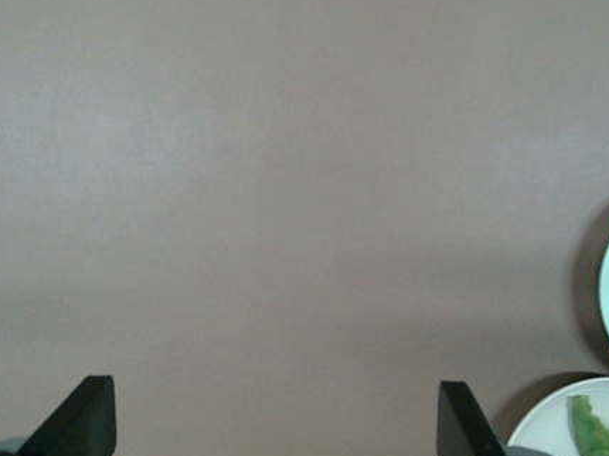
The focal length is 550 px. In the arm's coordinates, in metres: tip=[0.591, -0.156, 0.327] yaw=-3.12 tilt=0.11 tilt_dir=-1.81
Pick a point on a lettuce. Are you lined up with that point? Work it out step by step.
Lettuce: at (599, 449)
Going straight down, the gripper lands at: (290, 277)
Gap right in the picture ~ 0.272 m
Gap up in the picture ~ -0.157 m
Picture right, in the arm's axes = (cos(yaw), sin(yaw)) = (cos(-3.12), sin(-3.12)) = (-1.000, -0.022)
Picture up, in the arm's axes = (-sin(yaw), cos(yaw)) = (0.022, -1.000)
Move = gap right * picture right + gap up * picture up = 0.272 * (-1.000, -0.022) + (-0.157) * (0.022, -1.000) = (-0.275, 0.151) m
Target = tip + move = (0.591, -0.156) + (-0.275, 0.151) = (0.316, -0.005) m
Distance to move = sqrt((-0.275)**2 + 0.151**2) = 0.314 m
Lined up (within 0.02 m)? 0.314 >= 0.02, so no
